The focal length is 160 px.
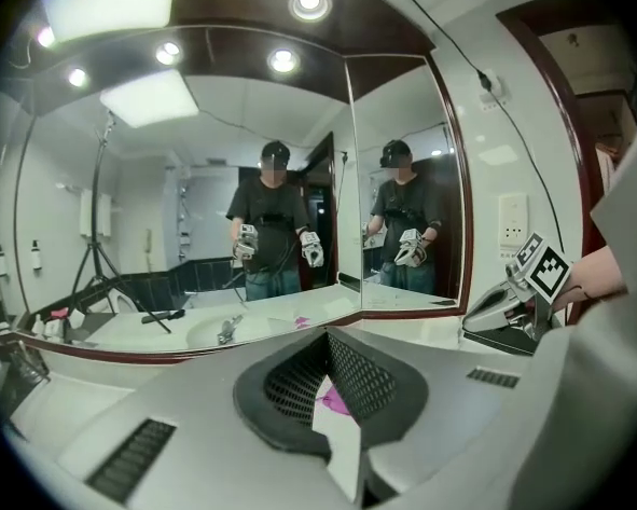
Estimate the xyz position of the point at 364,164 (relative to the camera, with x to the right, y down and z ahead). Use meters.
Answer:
(0.277, -0.543, 0.866)

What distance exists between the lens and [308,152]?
1.42m

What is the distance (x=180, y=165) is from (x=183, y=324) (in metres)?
1.83

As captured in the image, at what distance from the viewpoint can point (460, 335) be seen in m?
0.45

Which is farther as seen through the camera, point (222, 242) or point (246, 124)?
point (222, 242)

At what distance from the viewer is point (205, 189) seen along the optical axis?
6.123 ft

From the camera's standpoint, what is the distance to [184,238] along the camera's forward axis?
179.4cm

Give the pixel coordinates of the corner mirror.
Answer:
(178, 165)

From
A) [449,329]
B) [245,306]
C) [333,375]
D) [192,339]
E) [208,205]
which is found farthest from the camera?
[208,205]

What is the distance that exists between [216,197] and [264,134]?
1.20 meters

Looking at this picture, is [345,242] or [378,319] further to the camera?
[345,242]

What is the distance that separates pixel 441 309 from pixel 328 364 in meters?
0.56

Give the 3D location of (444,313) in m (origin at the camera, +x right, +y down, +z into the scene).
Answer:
(0.428, 0.206, 0.457)

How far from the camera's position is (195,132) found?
104.8 cm

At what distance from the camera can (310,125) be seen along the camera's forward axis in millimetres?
1177

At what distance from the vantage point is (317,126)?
117.6 centimetres

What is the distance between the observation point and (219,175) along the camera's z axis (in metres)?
1.91

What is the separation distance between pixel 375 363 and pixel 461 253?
1.929ft
